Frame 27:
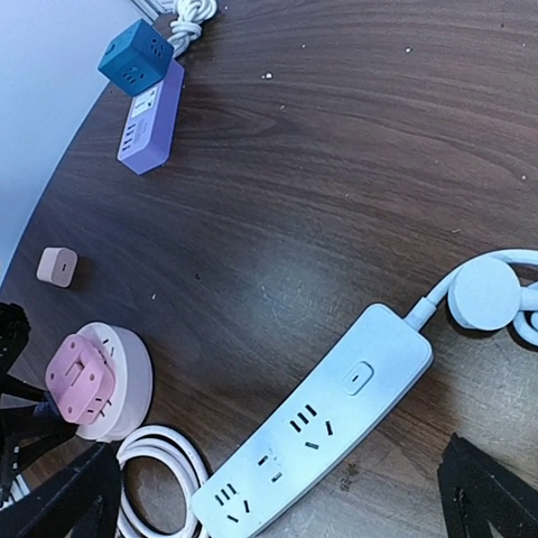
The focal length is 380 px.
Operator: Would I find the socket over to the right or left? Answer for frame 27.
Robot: left
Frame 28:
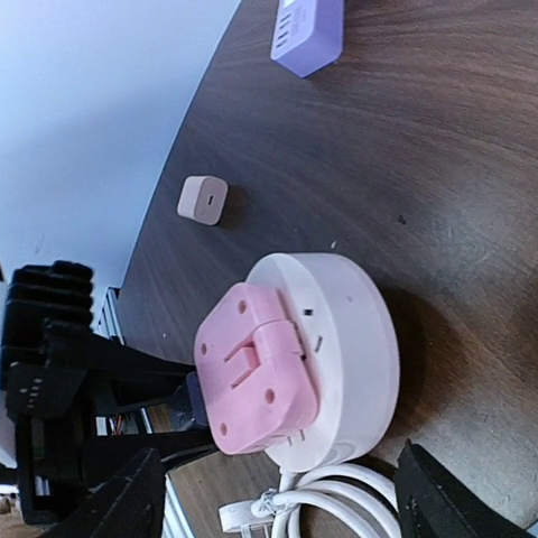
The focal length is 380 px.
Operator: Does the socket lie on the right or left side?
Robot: right
